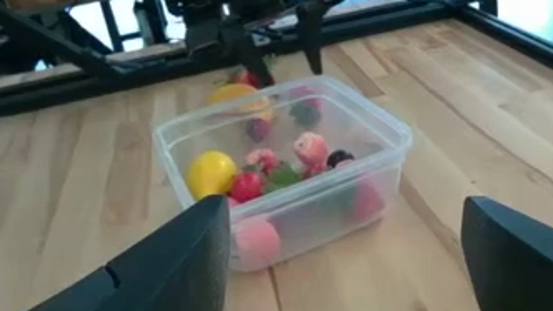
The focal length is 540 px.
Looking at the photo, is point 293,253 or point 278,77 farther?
point 278,77

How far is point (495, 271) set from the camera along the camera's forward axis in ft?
0.30

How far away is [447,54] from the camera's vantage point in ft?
2.25

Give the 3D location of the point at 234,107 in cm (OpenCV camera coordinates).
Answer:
(-3.6, -4.2, 47.5)

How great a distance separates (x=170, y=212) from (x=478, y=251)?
0.40m

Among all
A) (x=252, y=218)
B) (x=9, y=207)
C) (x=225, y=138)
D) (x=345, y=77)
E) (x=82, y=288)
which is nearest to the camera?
(x=82, y=288)

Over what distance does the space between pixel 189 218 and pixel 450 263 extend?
0.30 metres

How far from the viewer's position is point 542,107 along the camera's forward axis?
517 mm

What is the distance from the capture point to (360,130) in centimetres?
43.3

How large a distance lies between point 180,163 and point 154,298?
0.41m

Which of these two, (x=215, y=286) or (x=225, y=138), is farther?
(x=225, y=138)

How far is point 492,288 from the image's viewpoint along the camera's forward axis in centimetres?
9.3

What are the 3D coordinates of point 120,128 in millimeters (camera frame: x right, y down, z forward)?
(-183, -32, 651)

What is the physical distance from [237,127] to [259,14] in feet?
0.44

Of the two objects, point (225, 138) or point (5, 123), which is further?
point (5, 123)

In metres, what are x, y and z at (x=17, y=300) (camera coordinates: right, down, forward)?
(-0.186, 0.104, 0.406)

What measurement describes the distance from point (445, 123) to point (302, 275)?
0.777 ft

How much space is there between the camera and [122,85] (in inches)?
30.15

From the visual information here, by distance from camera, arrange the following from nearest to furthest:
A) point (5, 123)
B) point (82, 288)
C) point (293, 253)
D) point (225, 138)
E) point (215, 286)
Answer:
point (82, 288) → point (215, 286) → point (293, 253) → point (225, 138) → point (5, 123)

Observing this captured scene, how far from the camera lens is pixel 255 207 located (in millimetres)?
344

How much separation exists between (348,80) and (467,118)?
0.18 meters

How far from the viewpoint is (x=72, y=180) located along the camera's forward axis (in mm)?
557

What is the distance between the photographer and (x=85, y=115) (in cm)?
71.0
